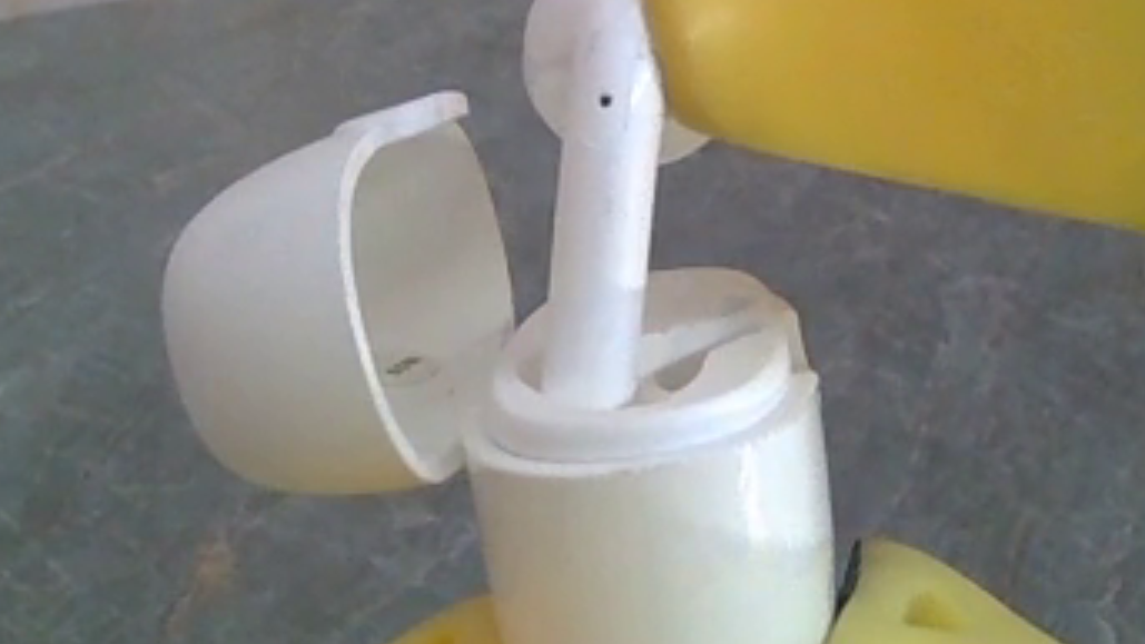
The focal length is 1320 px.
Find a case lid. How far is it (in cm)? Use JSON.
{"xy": [328, 301], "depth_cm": 6.7}
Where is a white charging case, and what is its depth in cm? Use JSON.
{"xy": [642, 515], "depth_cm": 6.8}
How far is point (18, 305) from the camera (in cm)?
48.0
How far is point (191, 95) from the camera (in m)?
0.623
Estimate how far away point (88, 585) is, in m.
0.391
